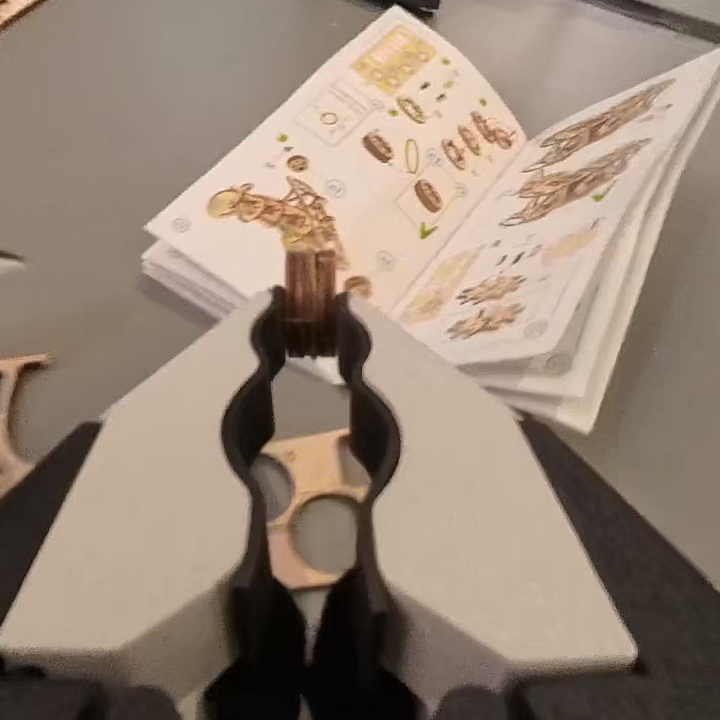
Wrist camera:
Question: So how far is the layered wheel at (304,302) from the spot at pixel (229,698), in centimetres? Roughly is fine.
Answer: My estimate is 11 centimetres.

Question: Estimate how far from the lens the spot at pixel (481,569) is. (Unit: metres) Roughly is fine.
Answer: It's roughly 0.07 metres from the lens.

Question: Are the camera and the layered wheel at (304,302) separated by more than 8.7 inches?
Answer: no

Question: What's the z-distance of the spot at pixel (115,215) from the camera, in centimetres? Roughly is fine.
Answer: Its depth is about 26 centimetres.

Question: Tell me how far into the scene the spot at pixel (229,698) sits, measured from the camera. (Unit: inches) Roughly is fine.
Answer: The spot at pixel (229,698) sits about 6 inches away.

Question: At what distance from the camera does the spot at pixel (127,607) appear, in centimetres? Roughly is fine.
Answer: About 7 centimetres from the camera.

